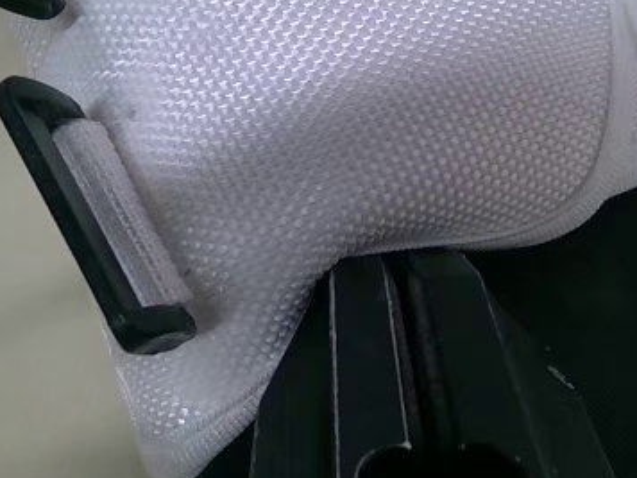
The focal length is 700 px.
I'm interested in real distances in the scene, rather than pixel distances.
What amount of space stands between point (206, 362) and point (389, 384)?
31mm

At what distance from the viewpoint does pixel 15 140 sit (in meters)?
0.079

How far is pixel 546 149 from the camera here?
0.089 metres

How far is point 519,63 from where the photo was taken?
0.285ft

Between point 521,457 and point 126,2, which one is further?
point 126,2

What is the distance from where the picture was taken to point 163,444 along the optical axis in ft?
0.295

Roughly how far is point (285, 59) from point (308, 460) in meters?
0.047

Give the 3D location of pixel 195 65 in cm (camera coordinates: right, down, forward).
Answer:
(-1.5, -2.1, 8.6)

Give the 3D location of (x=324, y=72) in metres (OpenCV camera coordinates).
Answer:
(0.001, -0.020, 0.083)

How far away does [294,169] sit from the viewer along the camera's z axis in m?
0.083

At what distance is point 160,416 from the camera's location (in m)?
0.089

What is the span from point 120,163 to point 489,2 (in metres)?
0.050

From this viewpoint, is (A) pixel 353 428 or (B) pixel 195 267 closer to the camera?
(A) pixel 353 428

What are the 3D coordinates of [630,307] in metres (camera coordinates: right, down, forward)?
(0.046, 0.010, 0.101)

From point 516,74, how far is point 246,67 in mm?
34

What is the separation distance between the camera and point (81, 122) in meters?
0.084

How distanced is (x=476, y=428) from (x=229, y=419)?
3.7 centimetres

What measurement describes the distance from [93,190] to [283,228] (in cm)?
2.2

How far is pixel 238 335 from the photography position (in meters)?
0.085

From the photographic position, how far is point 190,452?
89mm
